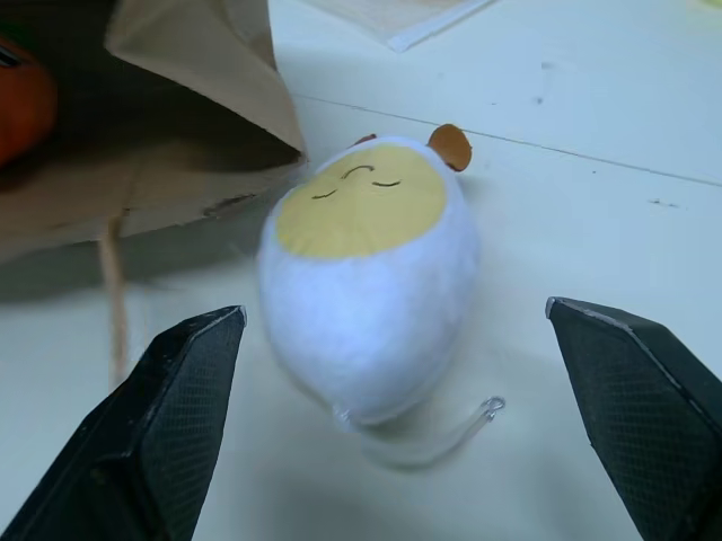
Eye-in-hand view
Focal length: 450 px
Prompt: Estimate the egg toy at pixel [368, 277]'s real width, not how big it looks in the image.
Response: 6.6 centimeters.

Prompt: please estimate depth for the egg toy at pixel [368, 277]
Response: 11.3 centimeters.

